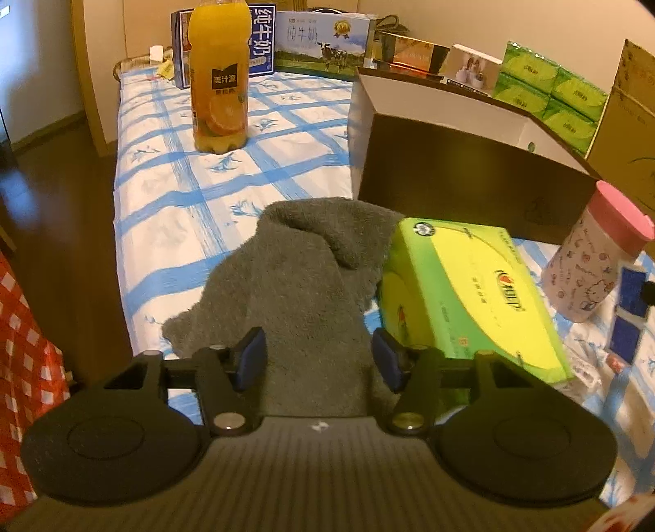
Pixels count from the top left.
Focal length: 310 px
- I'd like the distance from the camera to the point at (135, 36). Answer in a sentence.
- I'd say 0.944 m.
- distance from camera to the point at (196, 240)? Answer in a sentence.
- The point at (196, 240) sits about 0.282 m away.
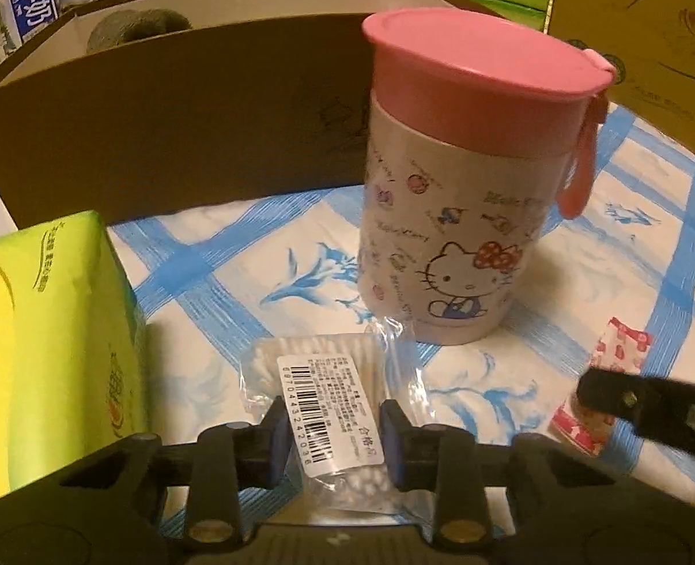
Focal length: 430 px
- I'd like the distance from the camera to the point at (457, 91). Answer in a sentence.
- I'd say 0.117 m.
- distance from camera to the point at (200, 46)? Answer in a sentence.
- The point at (200, 46) sits about 0.185 m away.
